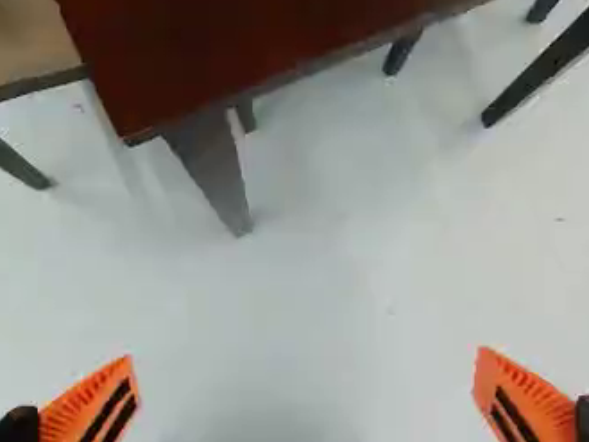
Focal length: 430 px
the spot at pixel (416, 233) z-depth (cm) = 101
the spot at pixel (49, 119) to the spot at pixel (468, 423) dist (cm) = 117
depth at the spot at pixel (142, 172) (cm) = 99
